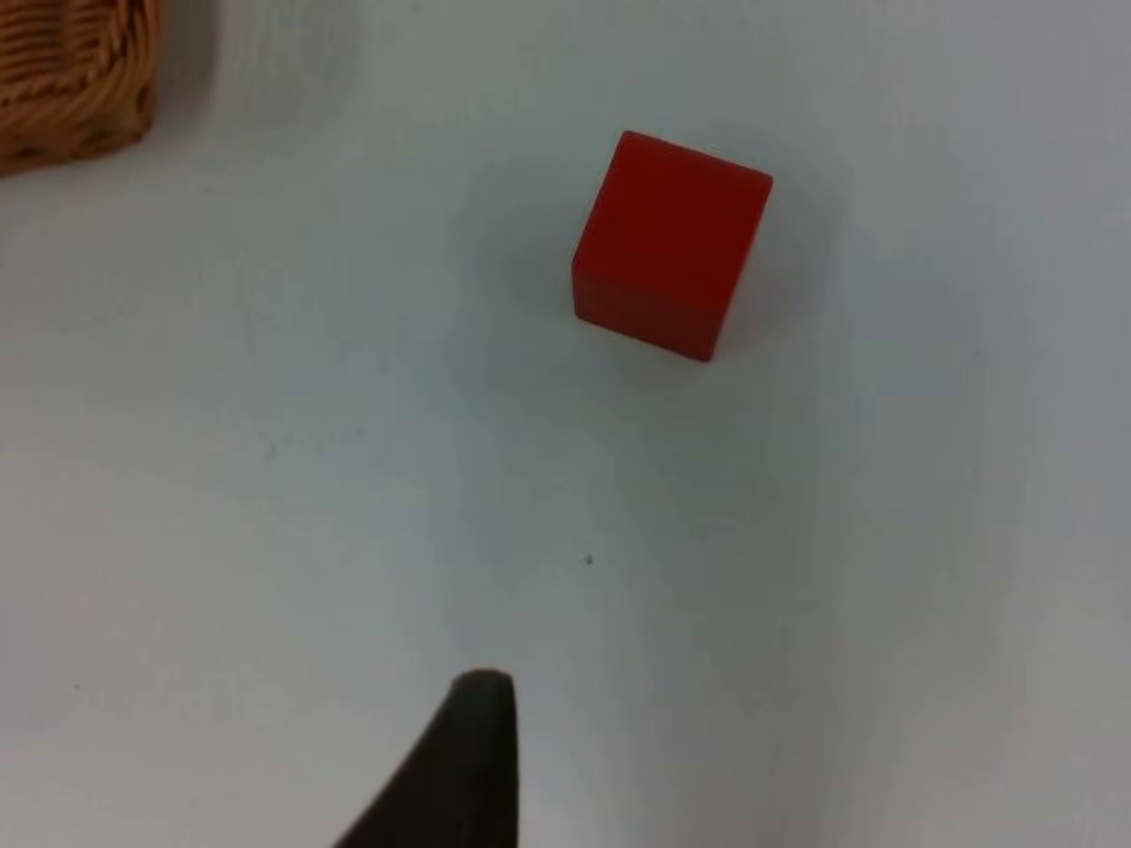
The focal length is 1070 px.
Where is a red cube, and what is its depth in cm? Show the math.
Location: (672, 244)
Edges: (632, 336), (697, 153)
Apparent span = sqrt((697 - 632)^2 + (336 - 153)^2) = 194 px
True span: about 6.3 cm
Depth = focal length * true span / apparent span = 1070 * 6.3 / 194 = 34.7 cm
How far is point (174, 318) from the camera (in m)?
0.379
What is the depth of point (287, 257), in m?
0.384
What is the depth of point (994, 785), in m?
0.333
